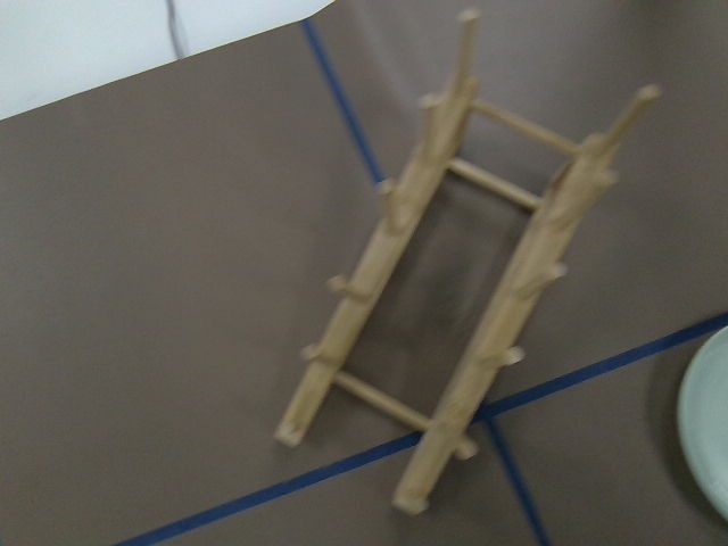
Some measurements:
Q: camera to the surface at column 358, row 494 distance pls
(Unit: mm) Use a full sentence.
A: From the viewpoint of this photo, the surface at column 358, row 494 is 408 mm away.
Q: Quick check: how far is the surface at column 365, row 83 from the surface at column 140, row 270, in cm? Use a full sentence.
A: The actual distance between the surface at column 365, row 83 and the surface at column 140, row 270 is close to 26.2 cm.
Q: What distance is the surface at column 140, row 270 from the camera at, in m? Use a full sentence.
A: The camera is separated from the surface at column 140, row 270 by 0.454 m.
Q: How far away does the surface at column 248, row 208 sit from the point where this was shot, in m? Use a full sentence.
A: Looking through the camera, the surface at column 248, row 208 is about 0.464 m away.
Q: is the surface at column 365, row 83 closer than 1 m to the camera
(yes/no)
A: yes
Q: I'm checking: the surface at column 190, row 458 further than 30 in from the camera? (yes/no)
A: no
